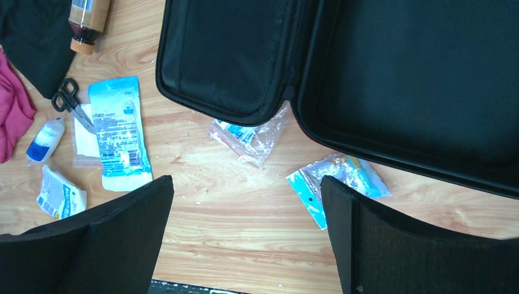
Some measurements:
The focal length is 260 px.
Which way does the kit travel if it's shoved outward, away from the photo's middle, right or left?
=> right
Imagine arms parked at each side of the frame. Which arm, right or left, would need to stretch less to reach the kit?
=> right
